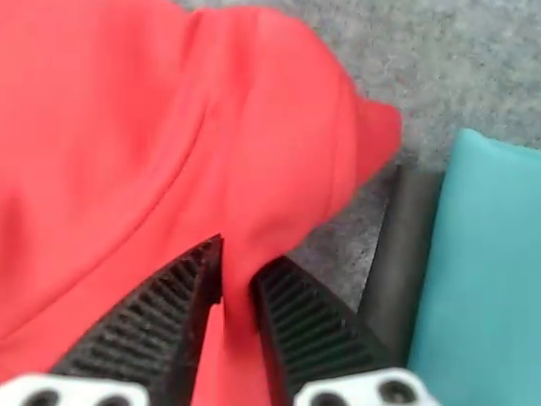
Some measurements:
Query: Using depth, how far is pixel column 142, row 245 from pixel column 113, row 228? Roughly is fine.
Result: ~1cm
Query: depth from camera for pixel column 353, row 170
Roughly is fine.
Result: ~12cm
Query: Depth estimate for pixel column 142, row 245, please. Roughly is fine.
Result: ~14cm
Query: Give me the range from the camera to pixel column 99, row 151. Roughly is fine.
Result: ~13cm
